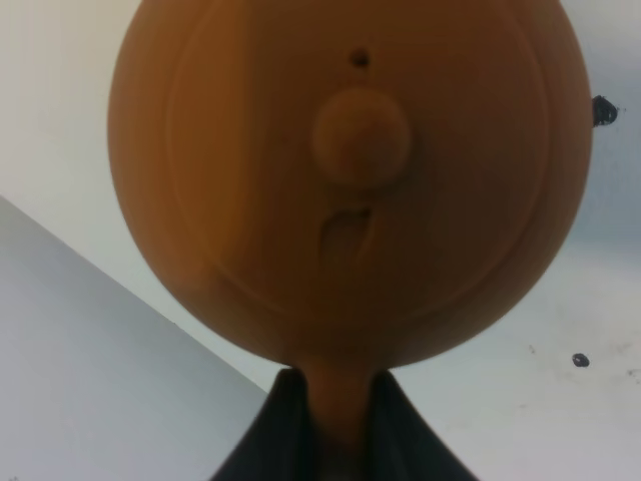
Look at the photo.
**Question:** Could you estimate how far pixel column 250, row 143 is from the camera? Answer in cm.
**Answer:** approximately 9cm

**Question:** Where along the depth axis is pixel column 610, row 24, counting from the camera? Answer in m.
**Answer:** approximately 0.17m

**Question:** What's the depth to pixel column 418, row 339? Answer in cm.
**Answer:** approximately 10cm

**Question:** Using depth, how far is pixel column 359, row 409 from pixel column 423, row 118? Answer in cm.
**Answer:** approximately 5cm

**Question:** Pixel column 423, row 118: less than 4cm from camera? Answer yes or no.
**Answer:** no

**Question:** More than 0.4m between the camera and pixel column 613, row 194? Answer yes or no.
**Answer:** no

